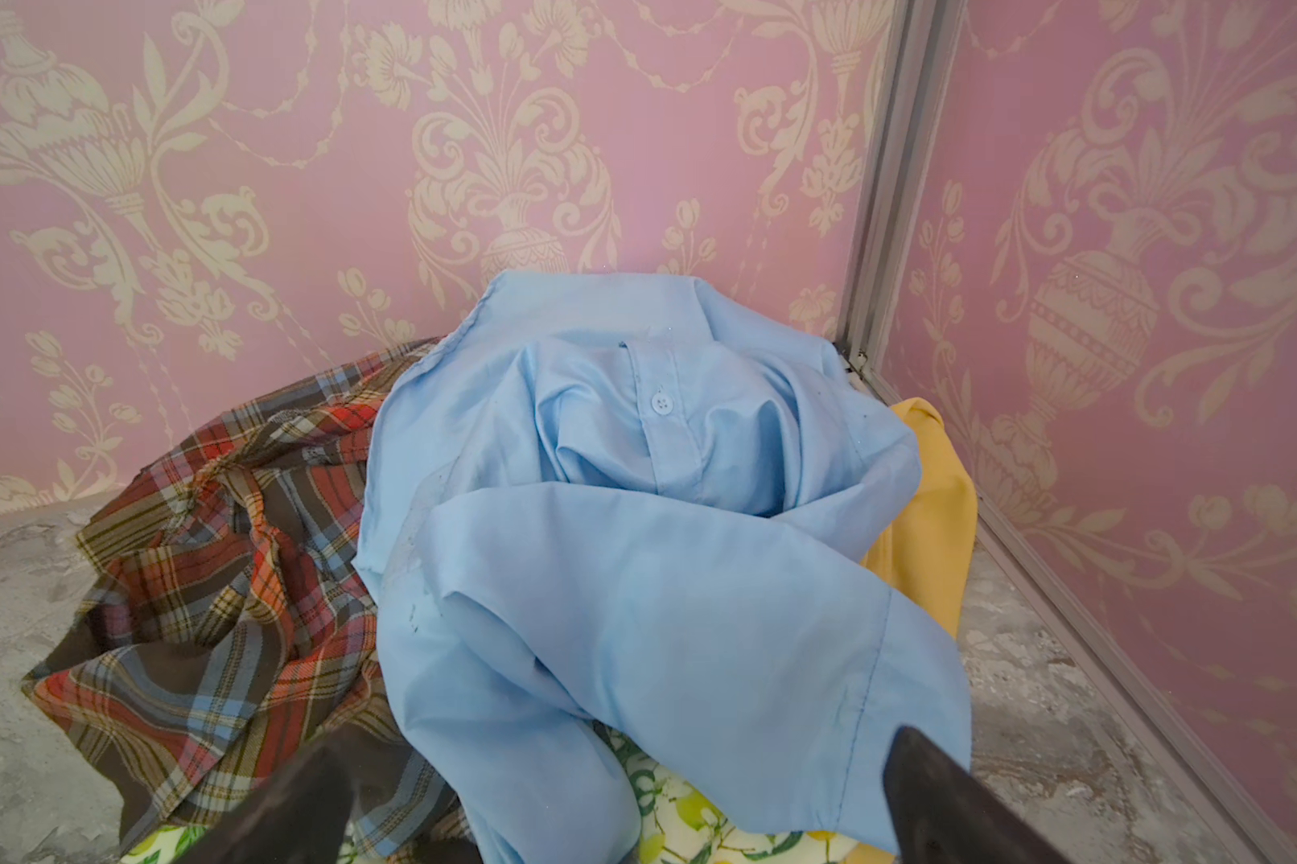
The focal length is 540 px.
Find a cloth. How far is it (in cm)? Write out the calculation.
Location: (637, 474)
Endpoints: (380, 644), (899, 512)
Size in the image = sqrt((899 - 380)^2 + (644 - 512)^2) = 536 px
Physical size ≈ 27.0 cm
Distance from the camera = focal length * physical size / size in the image = 540 * 27.0 / 536 = 27.2 cm
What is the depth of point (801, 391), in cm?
31.1
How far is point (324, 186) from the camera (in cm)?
41.6
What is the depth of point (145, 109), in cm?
37.0
